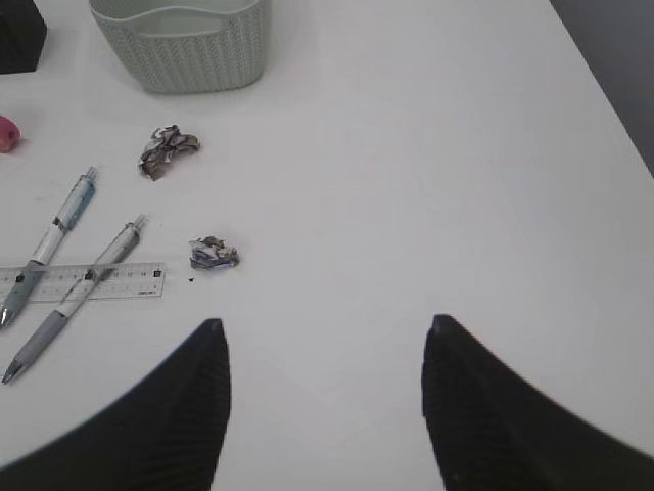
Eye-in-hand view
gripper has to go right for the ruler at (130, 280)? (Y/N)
N
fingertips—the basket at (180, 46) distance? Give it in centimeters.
37.3 centimeters
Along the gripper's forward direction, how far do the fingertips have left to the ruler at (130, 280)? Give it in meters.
0.231 meters
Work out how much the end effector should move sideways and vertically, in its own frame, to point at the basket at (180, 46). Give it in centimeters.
left 11.4 centimeters, up 3.5 centimeters
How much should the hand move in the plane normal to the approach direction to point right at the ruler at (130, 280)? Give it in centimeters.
left 14.1 centimeters, down 12.0 centimeters
